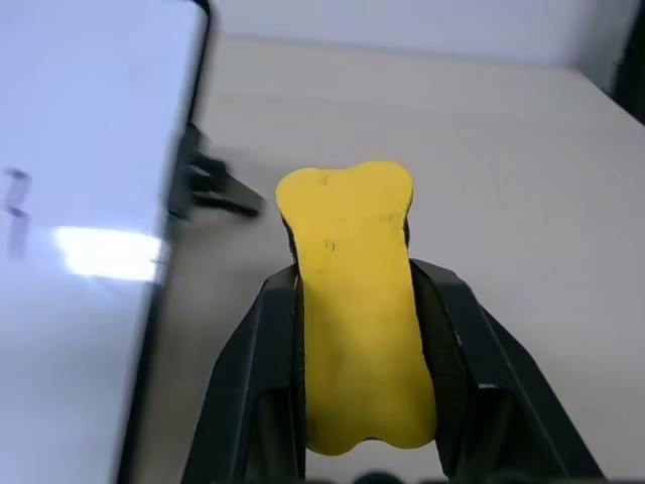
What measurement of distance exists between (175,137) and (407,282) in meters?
0.119

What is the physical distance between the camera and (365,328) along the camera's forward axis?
3.23 inches

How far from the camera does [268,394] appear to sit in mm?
61

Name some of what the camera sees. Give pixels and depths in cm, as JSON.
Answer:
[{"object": "eraser", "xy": [358, 301], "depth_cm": 8.5}]

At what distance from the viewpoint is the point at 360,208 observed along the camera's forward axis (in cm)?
9.7

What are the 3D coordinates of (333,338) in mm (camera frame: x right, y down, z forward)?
(3, 20, 82)

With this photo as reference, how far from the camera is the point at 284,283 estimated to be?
0.084m

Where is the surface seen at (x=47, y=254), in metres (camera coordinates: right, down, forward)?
(-0.103, 0.005, 0.150)

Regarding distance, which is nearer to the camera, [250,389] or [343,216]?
[250,389]

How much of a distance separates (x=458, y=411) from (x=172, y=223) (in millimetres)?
125

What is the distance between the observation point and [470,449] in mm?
66

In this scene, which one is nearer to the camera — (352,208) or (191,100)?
(352,208)

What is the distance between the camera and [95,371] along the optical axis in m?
0.136

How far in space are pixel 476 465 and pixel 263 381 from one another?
0.039 metres

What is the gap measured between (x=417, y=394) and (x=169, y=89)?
152 millimetres

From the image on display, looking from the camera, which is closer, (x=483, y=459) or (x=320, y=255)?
(x=483, y=459)

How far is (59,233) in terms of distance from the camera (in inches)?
5.99

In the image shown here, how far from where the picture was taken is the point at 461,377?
0.065 m
